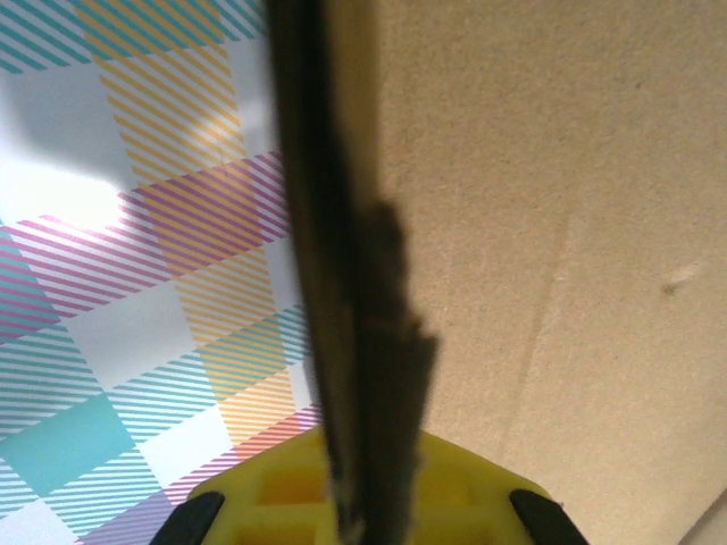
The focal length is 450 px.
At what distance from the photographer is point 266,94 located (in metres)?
0.356

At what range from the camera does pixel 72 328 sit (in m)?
0.355

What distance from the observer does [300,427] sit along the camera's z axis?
603 millimetres

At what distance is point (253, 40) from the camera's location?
330mm

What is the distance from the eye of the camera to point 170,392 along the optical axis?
1.460 feet

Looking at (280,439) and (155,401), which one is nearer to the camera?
(155,401)

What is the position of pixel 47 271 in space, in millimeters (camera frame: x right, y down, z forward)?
(-228, -2, 324)

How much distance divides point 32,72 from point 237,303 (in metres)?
0.244

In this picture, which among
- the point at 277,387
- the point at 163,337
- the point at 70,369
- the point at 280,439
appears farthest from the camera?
the point at 280,439

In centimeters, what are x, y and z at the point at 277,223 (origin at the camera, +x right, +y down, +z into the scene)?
(-7.6, -4.8, 42.2)

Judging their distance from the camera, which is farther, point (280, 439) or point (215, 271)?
point (280, 439)

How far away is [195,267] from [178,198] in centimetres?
6.7

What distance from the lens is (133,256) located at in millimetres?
356

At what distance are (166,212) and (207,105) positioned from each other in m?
0.090

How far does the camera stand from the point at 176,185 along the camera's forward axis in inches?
13.76

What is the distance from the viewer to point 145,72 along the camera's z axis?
0.985 ft

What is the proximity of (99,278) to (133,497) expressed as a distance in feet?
0.921

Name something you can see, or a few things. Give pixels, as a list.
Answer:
- paper box (545, 226)
